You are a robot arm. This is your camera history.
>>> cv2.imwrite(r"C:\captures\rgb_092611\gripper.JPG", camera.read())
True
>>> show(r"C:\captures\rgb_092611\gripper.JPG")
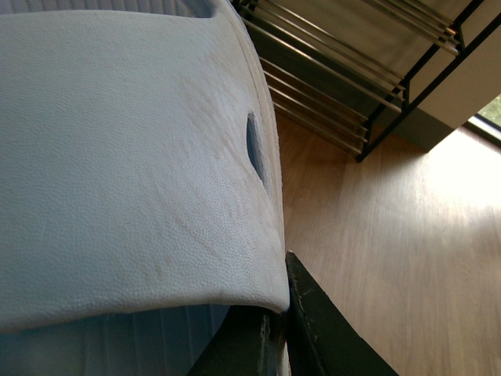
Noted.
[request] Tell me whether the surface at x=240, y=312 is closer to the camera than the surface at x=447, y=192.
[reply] yes
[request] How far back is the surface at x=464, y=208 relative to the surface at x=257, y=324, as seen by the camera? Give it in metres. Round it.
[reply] 0.85 m
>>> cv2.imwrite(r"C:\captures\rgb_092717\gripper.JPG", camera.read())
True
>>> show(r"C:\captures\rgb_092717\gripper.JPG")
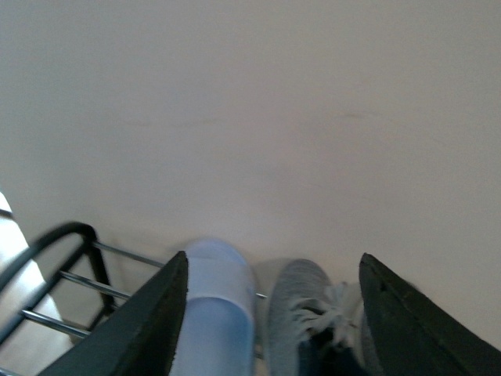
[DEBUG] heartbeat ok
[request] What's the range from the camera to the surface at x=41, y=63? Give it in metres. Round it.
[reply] 0.33 m
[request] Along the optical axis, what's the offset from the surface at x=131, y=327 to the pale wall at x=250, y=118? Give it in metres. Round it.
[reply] 0.24 m
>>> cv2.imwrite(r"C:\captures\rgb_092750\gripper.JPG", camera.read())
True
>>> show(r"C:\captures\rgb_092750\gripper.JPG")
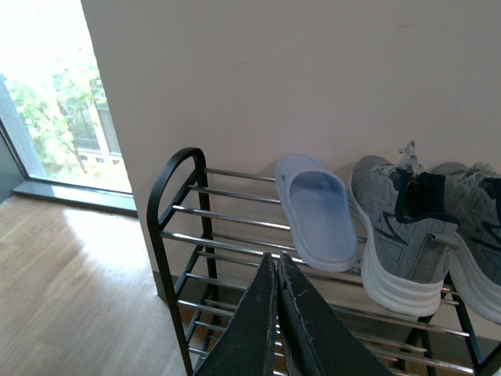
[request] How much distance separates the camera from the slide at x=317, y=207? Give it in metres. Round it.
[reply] 0.44 m
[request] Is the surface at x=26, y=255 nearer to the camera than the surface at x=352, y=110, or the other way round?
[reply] the surface at x=352, y=110
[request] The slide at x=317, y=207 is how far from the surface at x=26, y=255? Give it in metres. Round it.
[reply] 1.18 m
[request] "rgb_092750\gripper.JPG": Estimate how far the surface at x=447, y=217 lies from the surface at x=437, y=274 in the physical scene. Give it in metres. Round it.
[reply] 0.06 m
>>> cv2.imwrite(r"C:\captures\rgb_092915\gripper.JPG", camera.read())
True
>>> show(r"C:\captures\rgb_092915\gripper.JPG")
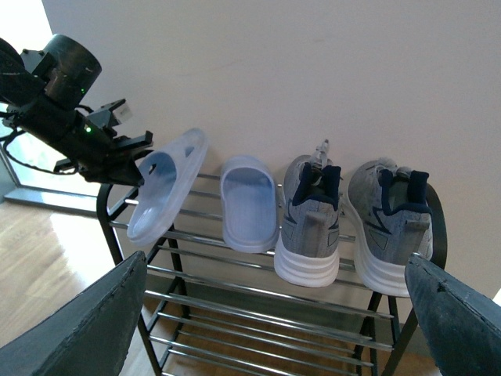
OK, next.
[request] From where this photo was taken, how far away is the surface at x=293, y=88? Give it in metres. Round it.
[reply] 0.52 m
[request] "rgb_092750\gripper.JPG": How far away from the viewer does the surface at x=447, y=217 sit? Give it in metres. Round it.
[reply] 0.27 m
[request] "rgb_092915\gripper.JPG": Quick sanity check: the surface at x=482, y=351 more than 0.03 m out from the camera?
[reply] yes
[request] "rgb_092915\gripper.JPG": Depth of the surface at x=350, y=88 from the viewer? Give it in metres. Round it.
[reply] 0.50 m
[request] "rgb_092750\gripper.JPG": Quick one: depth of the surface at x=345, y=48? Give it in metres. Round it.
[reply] 0.43 m
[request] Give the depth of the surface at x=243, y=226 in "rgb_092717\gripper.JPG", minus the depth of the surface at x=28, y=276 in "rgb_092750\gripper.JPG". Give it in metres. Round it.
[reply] -0.67 m
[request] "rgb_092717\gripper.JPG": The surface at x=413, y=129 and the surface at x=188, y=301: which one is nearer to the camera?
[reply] the surface at x=413, y=129
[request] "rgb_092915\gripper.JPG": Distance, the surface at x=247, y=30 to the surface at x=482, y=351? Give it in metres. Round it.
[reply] 0.51 m
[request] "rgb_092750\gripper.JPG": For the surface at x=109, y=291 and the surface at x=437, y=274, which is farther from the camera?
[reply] the surface at x=109, y=291
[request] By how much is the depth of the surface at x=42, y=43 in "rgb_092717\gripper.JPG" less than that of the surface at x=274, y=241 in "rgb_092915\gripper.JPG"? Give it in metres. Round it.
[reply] 0.15 m
